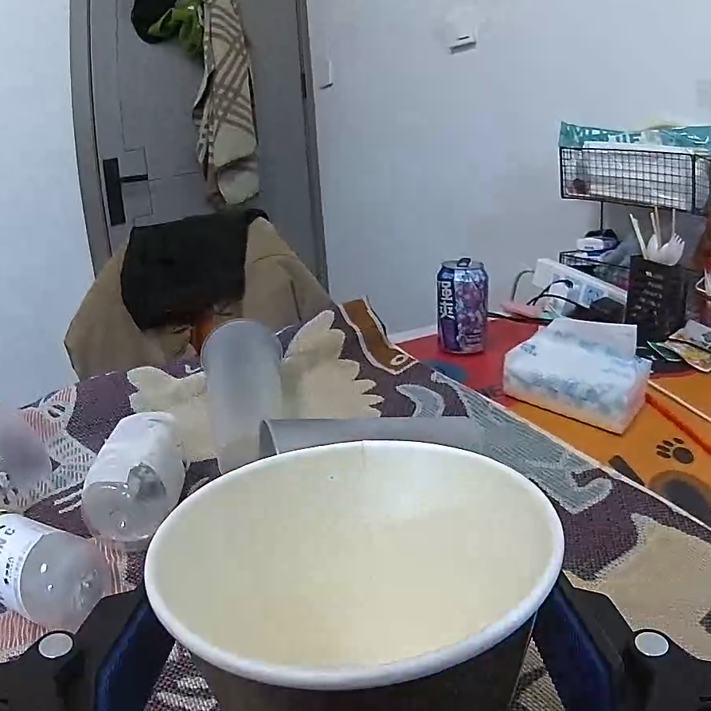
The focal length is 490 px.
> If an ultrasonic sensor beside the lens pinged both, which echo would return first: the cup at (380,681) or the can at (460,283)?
The cup
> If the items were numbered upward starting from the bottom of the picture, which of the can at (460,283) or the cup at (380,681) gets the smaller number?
The cup
